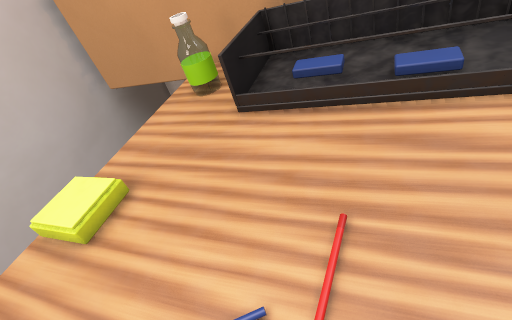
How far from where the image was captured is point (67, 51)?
1.184 meters

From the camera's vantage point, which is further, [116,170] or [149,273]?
[116,170]

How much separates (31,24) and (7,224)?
2.360 ft

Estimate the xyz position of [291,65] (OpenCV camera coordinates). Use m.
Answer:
(0.098, -0.260, 0.800)

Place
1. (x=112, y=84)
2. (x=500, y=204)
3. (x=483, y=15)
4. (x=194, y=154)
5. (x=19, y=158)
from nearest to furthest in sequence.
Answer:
(x=500, y=204)
(x=194, y=154)
(x=483, y=15)
(x=19, y=158)
(x=112, y=84)

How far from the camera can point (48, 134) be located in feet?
3.670

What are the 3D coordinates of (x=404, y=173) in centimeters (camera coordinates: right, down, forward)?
(22.4, 2.0, 44.0)

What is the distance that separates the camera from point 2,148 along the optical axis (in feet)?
3.228

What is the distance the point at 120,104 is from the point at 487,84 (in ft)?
4.634

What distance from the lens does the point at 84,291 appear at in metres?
0.436

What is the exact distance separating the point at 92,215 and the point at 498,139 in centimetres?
67.5

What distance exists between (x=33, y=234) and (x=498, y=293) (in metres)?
1.326

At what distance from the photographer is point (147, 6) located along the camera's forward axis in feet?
3.177

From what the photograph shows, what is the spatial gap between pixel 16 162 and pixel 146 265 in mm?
902

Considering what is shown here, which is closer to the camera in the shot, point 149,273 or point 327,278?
point 327,278

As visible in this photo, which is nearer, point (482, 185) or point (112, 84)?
point (482, 185)

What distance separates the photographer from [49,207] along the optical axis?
1.814ft

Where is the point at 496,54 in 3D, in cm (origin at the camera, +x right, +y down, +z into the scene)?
(47.5, -20.9, 57.6)

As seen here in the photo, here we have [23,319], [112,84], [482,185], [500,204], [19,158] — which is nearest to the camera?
[500,204]

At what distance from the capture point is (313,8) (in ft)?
2.540

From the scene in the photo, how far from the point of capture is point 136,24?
1.028 m

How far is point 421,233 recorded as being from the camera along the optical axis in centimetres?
36.2

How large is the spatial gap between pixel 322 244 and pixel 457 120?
0.327m
